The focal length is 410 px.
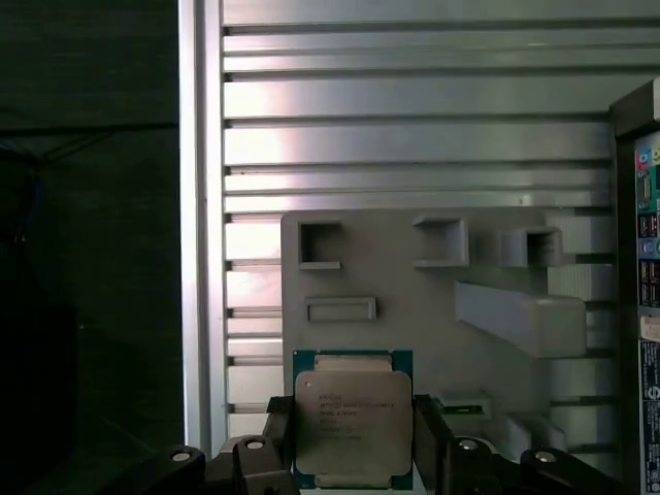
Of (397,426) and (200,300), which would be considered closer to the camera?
(397,426)

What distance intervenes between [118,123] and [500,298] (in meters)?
1.28

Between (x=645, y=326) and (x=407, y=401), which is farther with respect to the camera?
(x=645, y=326)

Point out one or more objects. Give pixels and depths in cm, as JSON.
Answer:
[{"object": "slatted table", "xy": [413, 134], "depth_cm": 34.3}, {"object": "grey fixture plate", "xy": [413, 299], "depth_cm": 33.5}, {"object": "cpu", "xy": [352, 403], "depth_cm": 14.9}]

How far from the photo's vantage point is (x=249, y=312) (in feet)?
1.13

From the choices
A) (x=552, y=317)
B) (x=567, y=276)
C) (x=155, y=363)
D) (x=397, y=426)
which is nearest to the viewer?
(x=397, y=426)

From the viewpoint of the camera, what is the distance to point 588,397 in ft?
1.11

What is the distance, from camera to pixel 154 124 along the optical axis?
1.20 m

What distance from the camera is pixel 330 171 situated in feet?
1.13

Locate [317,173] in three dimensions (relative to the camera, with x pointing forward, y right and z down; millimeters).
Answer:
(344, -9, -65)

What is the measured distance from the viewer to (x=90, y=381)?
3.855ft

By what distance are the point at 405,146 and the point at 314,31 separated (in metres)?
0.13

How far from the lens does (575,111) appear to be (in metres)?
0.34

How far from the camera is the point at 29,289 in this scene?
1.16 metres

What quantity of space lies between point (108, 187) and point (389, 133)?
1103 millimetres

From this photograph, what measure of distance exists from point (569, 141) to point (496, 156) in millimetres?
63

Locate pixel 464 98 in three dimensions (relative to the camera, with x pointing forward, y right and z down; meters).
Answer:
(0.343, 0.115, -0.129)

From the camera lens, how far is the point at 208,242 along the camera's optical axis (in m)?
0.34
